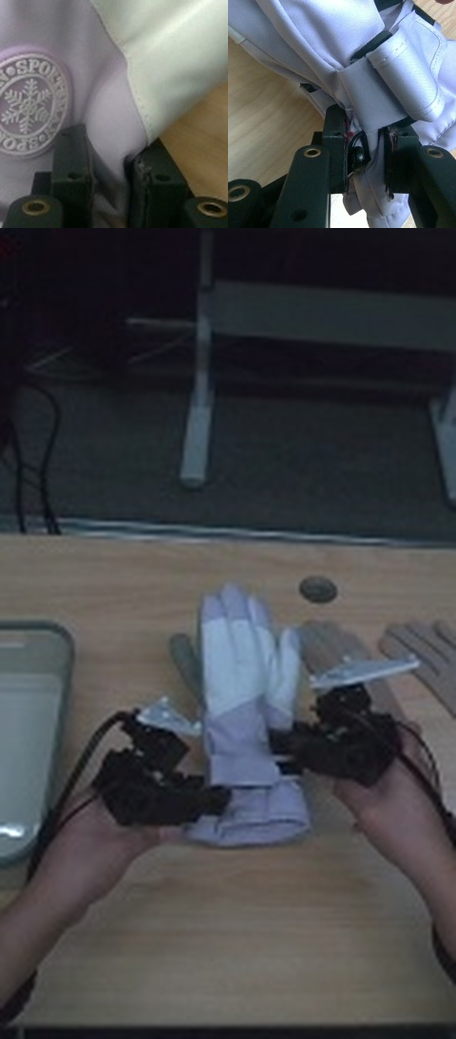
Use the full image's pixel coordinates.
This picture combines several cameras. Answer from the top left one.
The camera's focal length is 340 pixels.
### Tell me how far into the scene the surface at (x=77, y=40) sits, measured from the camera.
Measured from the camera, the surface at (x=77, y=40) is 0.088 m away.

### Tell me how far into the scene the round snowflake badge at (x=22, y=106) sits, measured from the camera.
Measured from the camera, the round snowflake badge at (x=22, y=106) is 0.088 m away.

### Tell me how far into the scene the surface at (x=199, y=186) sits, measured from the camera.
Measured from the camera, the surface at (x=199, y=186) is 0.181 m away.

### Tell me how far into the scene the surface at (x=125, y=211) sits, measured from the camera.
Measured from the camera, the surface at (x=125, y=211) is 0.092 m away.

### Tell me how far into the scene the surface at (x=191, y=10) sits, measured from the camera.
Measured from the camera, the surface at (x=191, y=10) is 0.089 m away.

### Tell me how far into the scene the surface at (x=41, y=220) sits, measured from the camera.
Measured from the camera, the surface at (x=41, y=220) is 0.064 m away.

